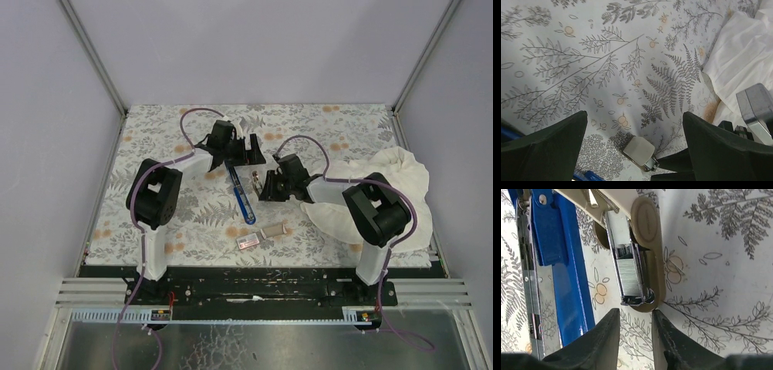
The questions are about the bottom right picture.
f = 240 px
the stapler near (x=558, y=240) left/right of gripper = Left.
